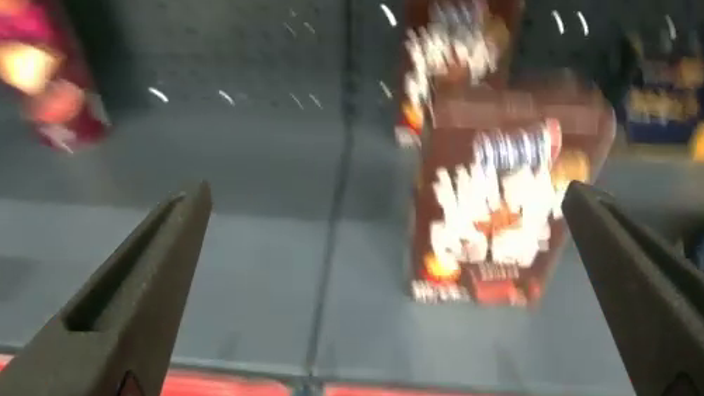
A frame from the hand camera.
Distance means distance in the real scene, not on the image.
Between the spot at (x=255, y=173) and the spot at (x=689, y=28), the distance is 15.7 inches.
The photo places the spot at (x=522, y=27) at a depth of 16.0 inches.
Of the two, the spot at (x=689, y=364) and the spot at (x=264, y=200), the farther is the spot at (x=264, y=200).
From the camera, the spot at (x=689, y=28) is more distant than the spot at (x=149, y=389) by 12.1 inches.
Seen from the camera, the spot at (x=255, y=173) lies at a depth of 16.5 inches.
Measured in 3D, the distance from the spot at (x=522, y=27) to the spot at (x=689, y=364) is 15.3 inches.
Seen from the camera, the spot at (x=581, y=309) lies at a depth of 12.3 inches.
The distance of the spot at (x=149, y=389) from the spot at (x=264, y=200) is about 12.5 inches.
